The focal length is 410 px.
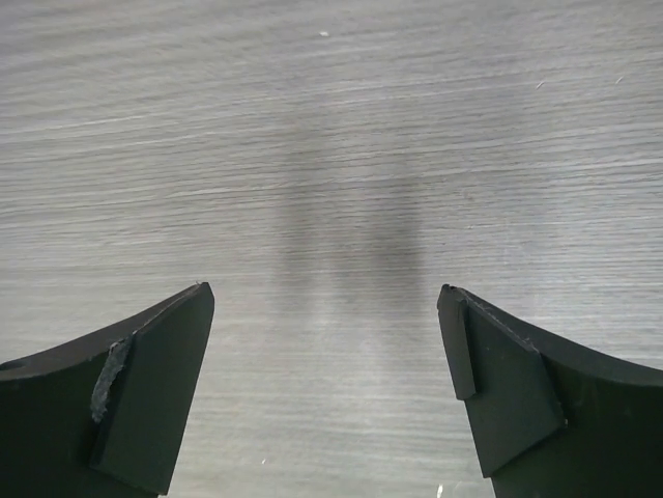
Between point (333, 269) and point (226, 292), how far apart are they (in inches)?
2.77

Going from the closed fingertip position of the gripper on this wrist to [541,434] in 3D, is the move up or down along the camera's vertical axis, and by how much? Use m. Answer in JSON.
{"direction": "down", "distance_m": 0.019}

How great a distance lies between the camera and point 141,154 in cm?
26.3

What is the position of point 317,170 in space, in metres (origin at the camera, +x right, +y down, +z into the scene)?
(-0.009, -0.046, 0.243)

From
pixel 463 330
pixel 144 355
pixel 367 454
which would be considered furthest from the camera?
pixel 367 454

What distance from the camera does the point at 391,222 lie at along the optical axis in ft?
0.78

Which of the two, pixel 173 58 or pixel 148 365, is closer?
pixel 148 365

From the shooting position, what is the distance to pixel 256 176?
250mm

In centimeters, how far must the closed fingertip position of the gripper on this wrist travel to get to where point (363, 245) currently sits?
9.6

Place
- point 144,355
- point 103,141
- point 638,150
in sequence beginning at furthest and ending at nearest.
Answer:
point 103,141 → point 638,150 → point 144,355

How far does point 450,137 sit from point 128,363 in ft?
0.65

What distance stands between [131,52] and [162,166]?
0.253ft

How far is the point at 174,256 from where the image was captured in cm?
26.2

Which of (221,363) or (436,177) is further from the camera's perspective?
(221,363)

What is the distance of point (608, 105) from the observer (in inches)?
8.42

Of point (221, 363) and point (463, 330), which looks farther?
point (221, 363)

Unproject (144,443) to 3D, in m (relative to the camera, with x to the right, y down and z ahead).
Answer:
(-0.046, 0.048, 0.098)

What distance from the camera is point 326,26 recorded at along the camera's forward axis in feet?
0.78

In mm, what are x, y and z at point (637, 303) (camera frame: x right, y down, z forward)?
(164, 30, 216)

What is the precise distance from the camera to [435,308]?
23.5 centimetres

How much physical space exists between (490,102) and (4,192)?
327 mm

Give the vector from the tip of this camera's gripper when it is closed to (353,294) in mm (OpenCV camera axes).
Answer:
(15, 9, 94)

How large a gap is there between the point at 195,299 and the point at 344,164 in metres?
0.14

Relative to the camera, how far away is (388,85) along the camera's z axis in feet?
0.77

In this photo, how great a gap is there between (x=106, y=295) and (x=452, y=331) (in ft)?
0.77

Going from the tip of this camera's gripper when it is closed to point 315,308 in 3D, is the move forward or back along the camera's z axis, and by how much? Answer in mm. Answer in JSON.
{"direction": "forward", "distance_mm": 98}

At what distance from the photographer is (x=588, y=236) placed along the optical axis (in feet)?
0.72
